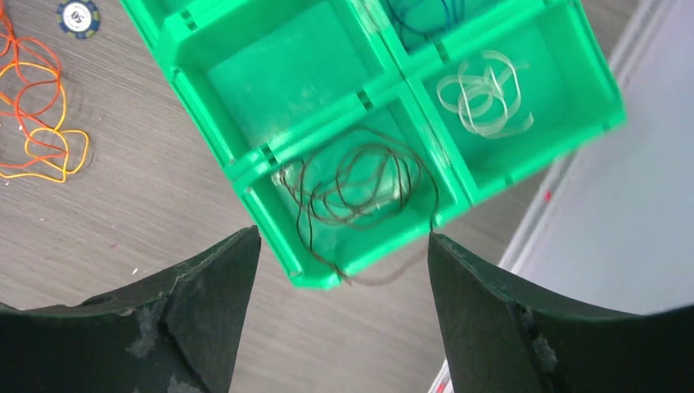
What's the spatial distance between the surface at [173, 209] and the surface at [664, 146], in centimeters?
Going straight from the surface at [173, 209] to the surface at [664, 146] covers 46.7 centimeters.

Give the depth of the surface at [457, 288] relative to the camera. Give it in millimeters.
The z-distance from the camera to the surface at [457, 288] is 109 millimeters.

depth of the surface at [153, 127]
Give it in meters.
The distance between the lens and the surface at [153, 127] is 0.362 meters.

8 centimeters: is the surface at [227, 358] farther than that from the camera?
Yes

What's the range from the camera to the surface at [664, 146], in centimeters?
In this image, the depth of the surface at [664, 146] is roughly 30.2 centimeters.

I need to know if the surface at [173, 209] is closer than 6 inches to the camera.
No

